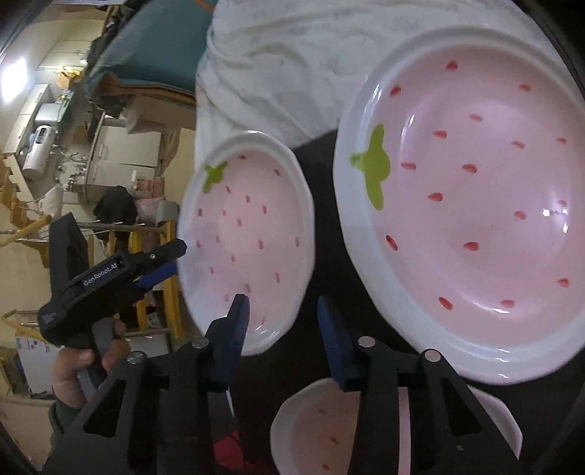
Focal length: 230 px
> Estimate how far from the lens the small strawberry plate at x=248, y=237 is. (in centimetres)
about 20.3 centimetres
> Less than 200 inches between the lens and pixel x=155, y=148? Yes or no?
yes
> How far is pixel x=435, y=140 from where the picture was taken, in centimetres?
about 10.1 centimetres
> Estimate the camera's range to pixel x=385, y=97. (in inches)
about 4.2 inches
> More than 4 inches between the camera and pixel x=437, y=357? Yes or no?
no
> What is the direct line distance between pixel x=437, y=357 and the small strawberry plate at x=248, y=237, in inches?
about 6.8 inches
